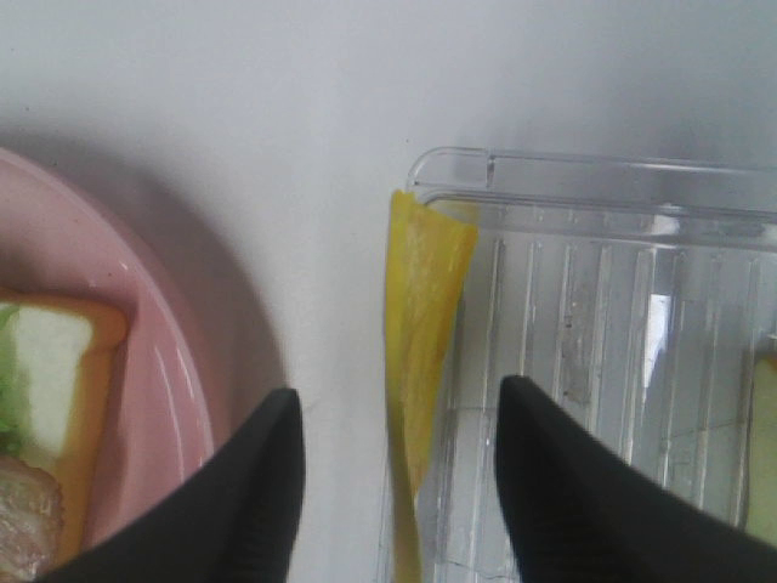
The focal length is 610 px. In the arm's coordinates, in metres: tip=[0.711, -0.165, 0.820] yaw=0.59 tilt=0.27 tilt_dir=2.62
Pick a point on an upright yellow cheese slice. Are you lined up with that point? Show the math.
Upright yellow cheese slice: at (425, 304)
Where the gripper would land: (394, 407)
Error right in the image ≈ 0.006 m
Error up in the image ≈ 0.019 m
Image right, in the arm's axes = (cos(yaw), sin(yaw)) = (cos(0.59), sin(0.59)) = (0.831, 0.556)
Image up, in the arm's axes = (-sin(yaw), cos(yaw)) = (-0.556, 0.831)
Move = error right × image right + error up × image up = 0.006 × (0.831, 0.556) + 0.019 × (-0.556, 0.831) = (-0.006, 0.019) m
New position = tip + move = (0.711, -0.165) + (-0.006, 0.019) = (0.705, -0.146) m
Length of the move = √((-0.006)² + 0.019²) = 0.01992 m
Lined up (within 0.02 m)? 0.01992 < 0.02, so yes
